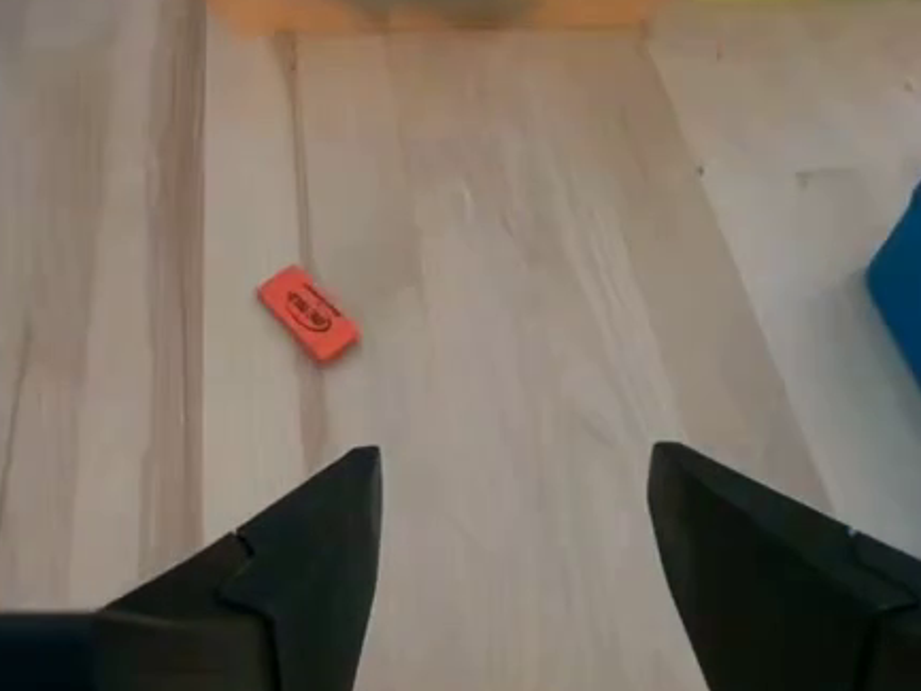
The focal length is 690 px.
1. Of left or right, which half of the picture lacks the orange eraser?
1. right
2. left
1
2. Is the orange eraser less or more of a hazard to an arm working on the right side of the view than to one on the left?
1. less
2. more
1
